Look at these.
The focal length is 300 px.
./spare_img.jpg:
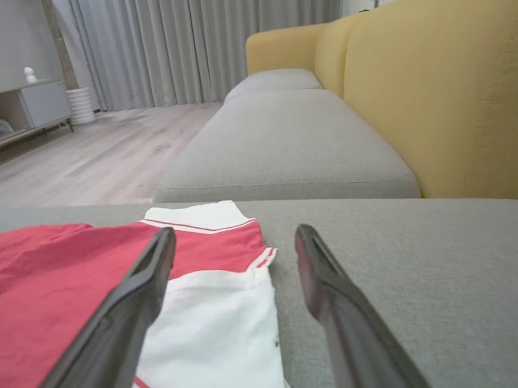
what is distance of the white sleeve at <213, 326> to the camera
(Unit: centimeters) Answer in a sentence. The depth of the white sleeve at <213, 326> is 21 centimeters.
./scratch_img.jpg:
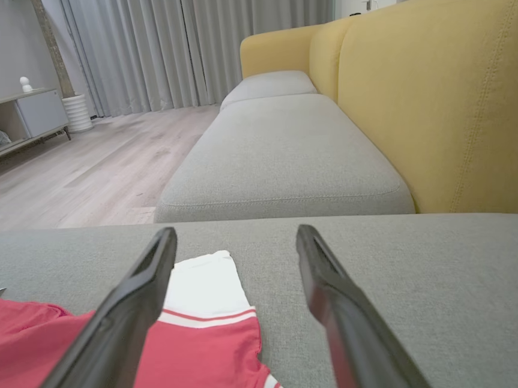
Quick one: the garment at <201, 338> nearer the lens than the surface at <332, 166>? yes
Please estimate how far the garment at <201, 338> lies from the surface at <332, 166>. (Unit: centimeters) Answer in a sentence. The distance separating the garment at <201, 338> and the surface at <332, 166> is roughly 51 centimeters.
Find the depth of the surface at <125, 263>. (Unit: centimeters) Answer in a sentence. The surface at <125, 263> sits 38 centimeters from the camera.
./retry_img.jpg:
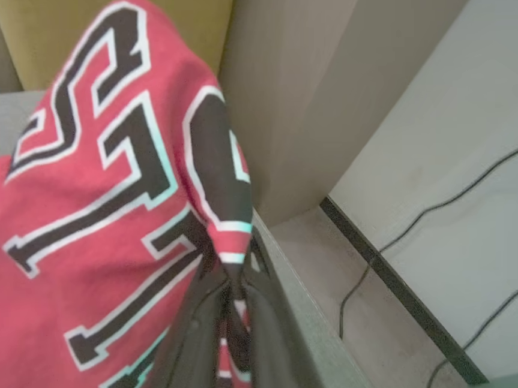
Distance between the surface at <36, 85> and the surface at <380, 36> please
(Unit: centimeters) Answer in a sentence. The distance separating the surface at <36, 85> and the surface at <380, 36> is roughly 47 centimeters.
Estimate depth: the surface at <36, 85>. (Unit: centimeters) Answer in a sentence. The range from the camera to the surface at <36, 85> is 38 centimeters.
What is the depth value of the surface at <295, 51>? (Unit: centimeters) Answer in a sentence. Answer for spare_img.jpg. The depth at the surface at <295, 51> is 264 centimeters.
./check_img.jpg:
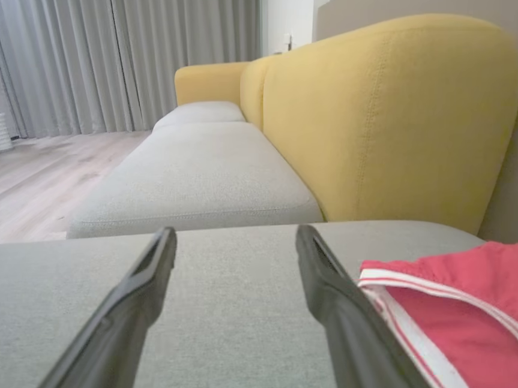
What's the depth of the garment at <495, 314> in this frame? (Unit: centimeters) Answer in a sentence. In camera coordinates, the garment at <495, 314> has a depth of 21 centimeters.
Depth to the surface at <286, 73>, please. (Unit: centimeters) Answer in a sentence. The estimated depth of the surface at <286, 73> from the camera is 106 centimeters.
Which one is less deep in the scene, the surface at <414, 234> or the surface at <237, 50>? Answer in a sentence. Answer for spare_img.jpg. Between the surface at <237, 50> and the surface at <414, 234>, the nearer to the camera turns out to be the surface at <414, 234>.
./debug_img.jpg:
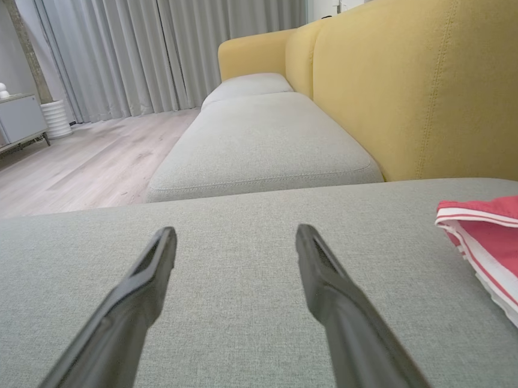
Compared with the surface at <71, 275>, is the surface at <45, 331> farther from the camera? no
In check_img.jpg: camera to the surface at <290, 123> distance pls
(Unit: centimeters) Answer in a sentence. Judging by eye, the surface at <290, 123> is 98 centimeters from the camera.
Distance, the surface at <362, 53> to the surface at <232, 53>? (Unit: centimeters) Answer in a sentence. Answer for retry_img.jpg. The surface at <362, 53> and the surface at <232, 53> sit about 21 centimeters from each other.
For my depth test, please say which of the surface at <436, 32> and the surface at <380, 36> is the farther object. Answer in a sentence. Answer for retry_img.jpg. Of the surface at <436, 32> and the surface at <380, 36>, the one sitting further away is the surface at <436, 32>.
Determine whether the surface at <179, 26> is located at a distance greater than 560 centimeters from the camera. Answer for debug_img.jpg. no
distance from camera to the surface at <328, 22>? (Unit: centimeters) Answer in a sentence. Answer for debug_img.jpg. The image puts the surface at <328, 22> at a depth of 133 centimeters.
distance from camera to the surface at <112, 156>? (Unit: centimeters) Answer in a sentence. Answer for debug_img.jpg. Seen from the camera, the surface at <112, 156> lies at a depth of 215 centimeters.
